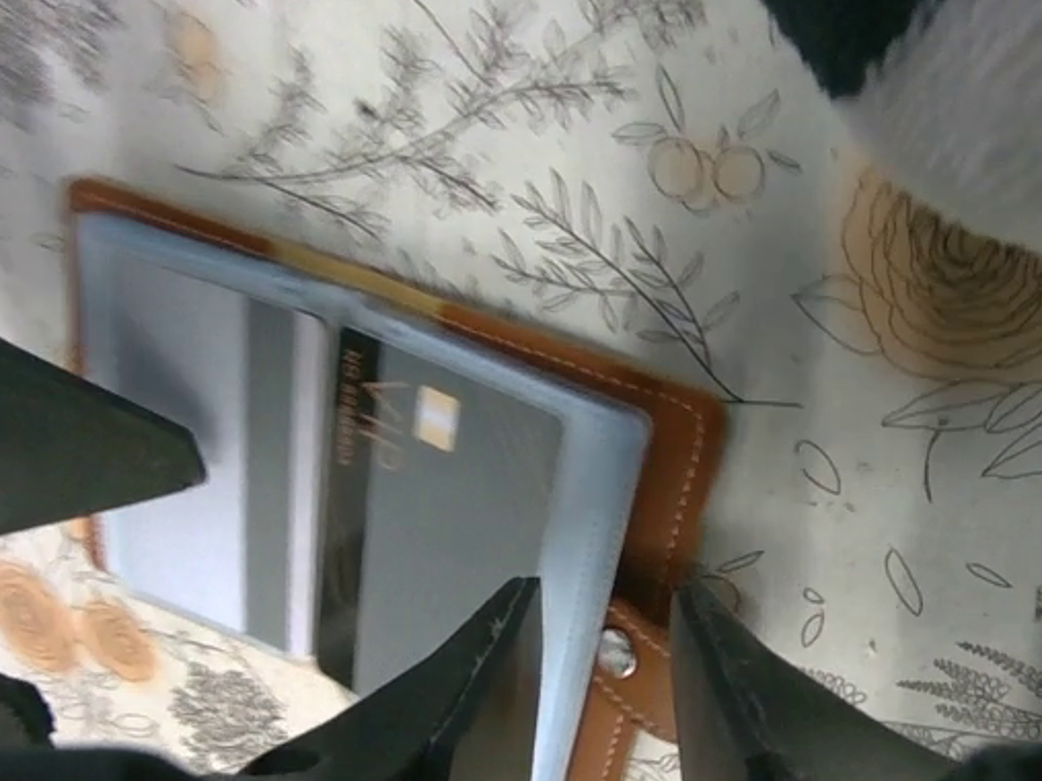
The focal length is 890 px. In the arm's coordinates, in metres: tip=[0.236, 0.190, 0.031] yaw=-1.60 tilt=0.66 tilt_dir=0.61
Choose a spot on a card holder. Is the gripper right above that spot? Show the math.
Card holder: pixel (627, 708)
Going straight down, the gripper lands at: (656, 545)
Gap right in the image: about -0.006 m
Gap up in the image: about -0.037 m
Image right, in the arm's axes = (cos(yaw), sin(yaw)) = (cos(-1.60), sin(-1.60)) = (-0.029, -1.000)
Image up, in the arm's axes = (-sin(yaw), cos(yaw)) = (1.000, -0.029)
Move = gap right * image right + gap up * image up = -0.006 * (-0.029, -1.000) + (-0.037) * (1.000, -0.029) = (-0.037, 0.007) m
New position = tip + move = (0.236, 0.190) + (-0.037, 0.007) = (0.199, 0.197) m
Length of the move = sqrt((-0.037)^2 + 0.007^2) = 0.038 m
Lined up (within 0.02 m)? 0.038 >= 0.02, so no
